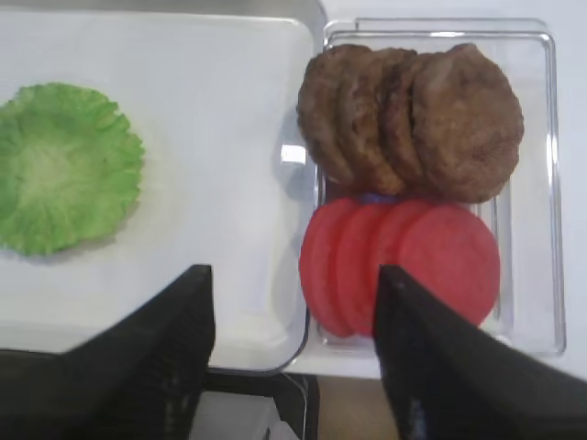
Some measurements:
**Question:** how far in front of the tool tip is the lettuce leaf, along the approach
In mm, please.
**Answer:** Around 180 mm

**Question:** Tell me whether the lettuce leaf is left or right of the end effector.
**Answer:** Left

